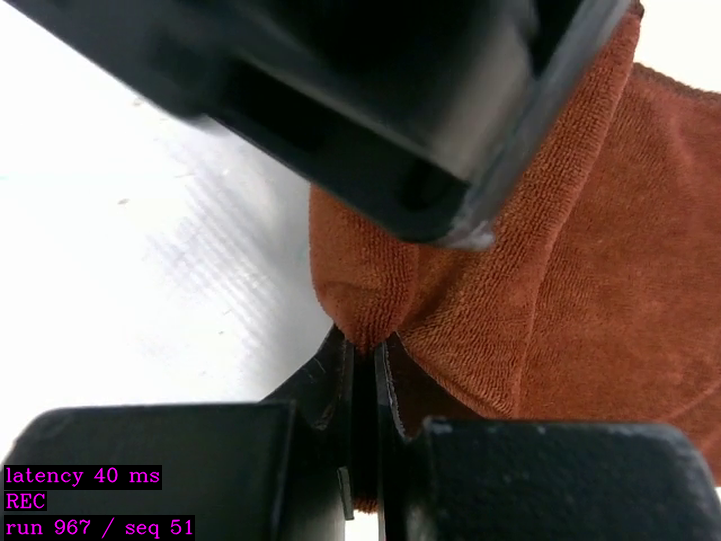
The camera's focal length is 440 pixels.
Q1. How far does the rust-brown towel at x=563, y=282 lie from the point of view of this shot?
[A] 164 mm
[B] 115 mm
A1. [A] 164 mm

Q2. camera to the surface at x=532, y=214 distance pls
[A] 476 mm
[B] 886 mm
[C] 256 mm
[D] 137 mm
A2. [D] 137 mm

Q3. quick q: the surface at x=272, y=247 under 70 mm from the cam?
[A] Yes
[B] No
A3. [B] No

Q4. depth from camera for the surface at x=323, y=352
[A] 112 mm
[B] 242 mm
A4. [A] 112 mm

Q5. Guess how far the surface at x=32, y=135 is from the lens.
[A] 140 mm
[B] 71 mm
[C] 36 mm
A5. [A] 140 mm

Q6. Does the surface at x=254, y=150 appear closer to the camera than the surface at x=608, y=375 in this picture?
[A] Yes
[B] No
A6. [A] Yes

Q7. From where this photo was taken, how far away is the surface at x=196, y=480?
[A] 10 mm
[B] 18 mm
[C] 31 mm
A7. [C] 31 mm

